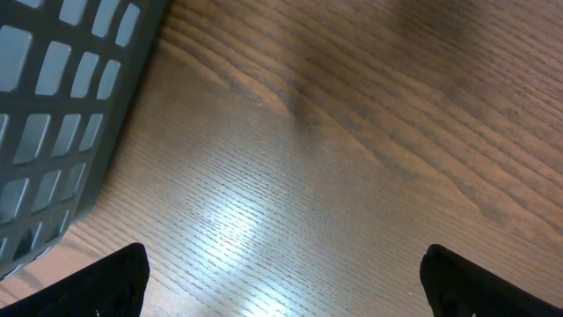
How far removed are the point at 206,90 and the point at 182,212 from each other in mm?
105

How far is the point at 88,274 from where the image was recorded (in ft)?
0.23

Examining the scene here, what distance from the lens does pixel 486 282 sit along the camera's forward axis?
6.7cm

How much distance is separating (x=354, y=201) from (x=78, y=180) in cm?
20.3

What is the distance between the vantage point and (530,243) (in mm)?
222

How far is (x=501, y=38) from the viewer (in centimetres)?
20.9

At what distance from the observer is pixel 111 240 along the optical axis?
253 mm

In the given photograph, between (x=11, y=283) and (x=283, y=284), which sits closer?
(x=283, y=284)

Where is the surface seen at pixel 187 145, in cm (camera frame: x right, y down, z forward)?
(-8.0, -1.1, 23.7)

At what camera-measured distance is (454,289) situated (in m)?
0.08

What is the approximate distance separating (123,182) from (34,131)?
112mm

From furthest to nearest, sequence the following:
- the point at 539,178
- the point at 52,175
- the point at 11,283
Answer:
the point at 11,283, the point at 539,178, the point at 52,175

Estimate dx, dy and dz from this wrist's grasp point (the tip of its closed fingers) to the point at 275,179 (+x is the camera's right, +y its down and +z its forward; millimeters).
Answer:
(-6, -17, 139)

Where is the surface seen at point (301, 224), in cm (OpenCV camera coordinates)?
(1.4, 5.3, 23.6)

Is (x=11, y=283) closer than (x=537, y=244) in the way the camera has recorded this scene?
No

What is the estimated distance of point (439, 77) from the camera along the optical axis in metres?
0.21

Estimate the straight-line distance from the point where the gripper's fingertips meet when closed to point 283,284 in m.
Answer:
0.17

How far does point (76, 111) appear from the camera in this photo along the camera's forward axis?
0.534ft

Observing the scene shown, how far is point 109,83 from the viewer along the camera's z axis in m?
0.18

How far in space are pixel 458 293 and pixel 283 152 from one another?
16.7cm

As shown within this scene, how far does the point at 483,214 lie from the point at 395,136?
93mm

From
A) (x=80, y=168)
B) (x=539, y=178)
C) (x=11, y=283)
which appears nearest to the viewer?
(x=80, y=168)

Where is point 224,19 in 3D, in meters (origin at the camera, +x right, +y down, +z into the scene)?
(-0.047, -0.110, 0.224)

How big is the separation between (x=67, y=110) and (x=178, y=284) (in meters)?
0.17

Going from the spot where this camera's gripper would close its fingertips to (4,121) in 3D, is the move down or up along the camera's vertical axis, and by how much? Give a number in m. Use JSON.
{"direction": "up", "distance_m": 0.050}

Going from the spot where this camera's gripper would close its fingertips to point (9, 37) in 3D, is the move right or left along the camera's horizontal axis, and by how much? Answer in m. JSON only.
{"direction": "left", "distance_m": 0.105}
